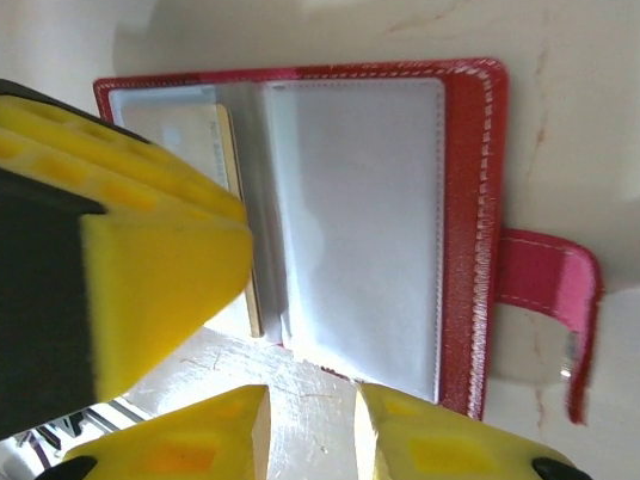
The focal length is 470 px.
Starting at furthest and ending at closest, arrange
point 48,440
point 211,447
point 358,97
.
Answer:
point 48,440, point 358,97, point 211,447

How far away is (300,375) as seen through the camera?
187 mm

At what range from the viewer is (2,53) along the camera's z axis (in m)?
0.226

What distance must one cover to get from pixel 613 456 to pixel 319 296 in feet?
0.298

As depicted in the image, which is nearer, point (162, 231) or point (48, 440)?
point (162, 231)

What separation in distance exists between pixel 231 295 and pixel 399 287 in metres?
0.052

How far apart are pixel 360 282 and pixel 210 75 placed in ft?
0.270

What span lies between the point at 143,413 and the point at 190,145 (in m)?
0.211

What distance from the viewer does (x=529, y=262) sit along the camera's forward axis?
115 mm

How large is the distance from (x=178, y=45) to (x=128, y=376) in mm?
119

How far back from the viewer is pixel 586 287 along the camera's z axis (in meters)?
0.109

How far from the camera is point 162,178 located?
0.110 meters

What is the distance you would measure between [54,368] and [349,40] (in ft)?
0.331

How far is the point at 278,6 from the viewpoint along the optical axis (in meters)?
0.131

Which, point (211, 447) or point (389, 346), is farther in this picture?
point (389, 346)

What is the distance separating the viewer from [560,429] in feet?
0.428

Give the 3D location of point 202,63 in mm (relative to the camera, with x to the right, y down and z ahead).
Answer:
(-39, -59, 154)

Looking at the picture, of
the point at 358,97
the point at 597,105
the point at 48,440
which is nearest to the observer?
the point at 597,105

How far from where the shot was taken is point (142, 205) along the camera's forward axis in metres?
0.089

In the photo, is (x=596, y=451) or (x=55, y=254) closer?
(x=55, y=254)

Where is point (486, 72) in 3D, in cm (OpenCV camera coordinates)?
(3.6, -3.6, 10.1)

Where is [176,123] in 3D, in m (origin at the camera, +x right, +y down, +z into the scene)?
(-0.048, -0.039, 0.156)

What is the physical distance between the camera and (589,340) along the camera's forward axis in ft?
0.383
